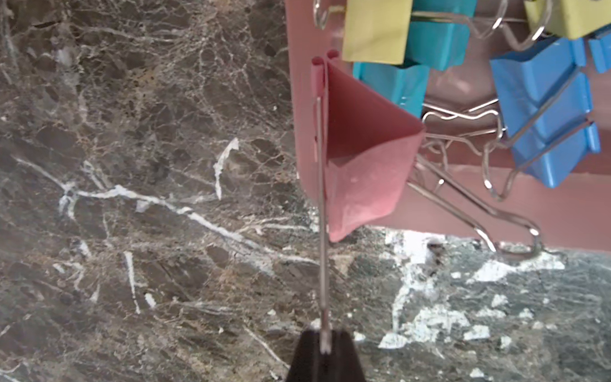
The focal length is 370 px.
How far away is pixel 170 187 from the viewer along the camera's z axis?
0.244 m

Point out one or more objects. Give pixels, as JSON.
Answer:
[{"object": "pink clip", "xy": [361, 159]}, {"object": "storage box", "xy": [554, 222]}]

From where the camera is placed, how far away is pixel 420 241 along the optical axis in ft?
0.680

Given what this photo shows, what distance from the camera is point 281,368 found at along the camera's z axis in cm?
29.1

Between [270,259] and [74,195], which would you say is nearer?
[270,259]

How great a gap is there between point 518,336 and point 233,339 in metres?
0.190

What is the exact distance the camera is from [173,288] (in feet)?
0.941

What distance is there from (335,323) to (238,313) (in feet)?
0.230

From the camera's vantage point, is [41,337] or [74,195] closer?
[74,195]

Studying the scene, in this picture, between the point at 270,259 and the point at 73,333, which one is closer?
the point at 270,259

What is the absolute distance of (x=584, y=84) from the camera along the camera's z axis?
138mm

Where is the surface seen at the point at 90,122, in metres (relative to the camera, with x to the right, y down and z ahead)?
(-0.134, -0.042, 0.239)

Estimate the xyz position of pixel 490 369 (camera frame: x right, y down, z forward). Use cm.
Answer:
(11.2, 9.9, 23.3)

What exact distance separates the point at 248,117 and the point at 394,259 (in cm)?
11.2

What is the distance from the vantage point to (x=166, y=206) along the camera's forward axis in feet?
0.829

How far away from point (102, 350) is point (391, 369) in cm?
24.9

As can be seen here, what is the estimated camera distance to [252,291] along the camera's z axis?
0.864ft

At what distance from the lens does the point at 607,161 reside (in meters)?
0.159
